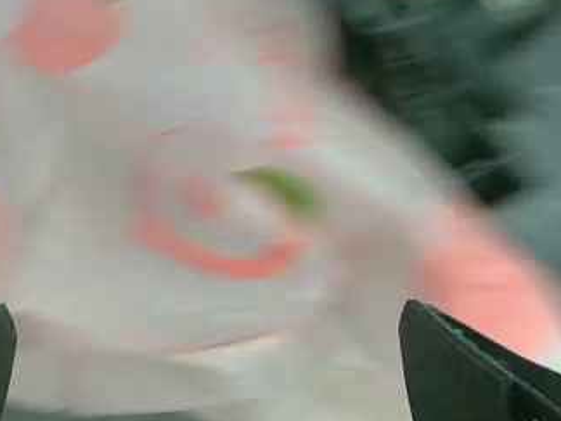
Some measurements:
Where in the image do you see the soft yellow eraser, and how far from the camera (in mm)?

can't see any soft yellow eraser

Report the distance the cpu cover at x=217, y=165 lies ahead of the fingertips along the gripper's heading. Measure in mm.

not found

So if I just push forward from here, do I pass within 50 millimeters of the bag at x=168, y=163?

no

